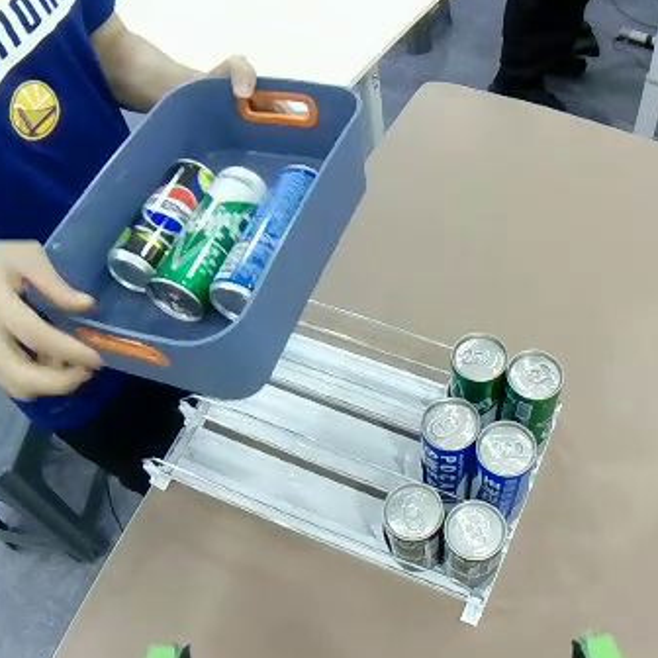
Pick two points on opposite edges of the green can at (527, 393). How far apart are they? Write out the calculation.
True size ~ 4.7 cm
Opposite edges: (506, 390), (558, 399)
Apparent size = sqrt((558 - 506)**2 + (399 - 390)**2) = 53 px
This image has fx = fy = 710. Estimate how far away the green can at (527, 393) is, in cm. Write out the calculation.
Distance = focal length * true size / apparent size = 710 * 4.7 / 53 = 63.0 cm
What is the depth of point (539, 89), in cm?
216.0
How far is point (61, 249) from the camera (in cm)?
50.3
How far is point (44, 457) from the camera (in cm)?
140.1
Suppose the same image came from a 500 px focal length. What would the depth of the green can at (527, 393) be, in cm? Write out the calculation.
Distance = focal length * true size / apparent size = 500 * 4.7 / 53 = 44.3 cm
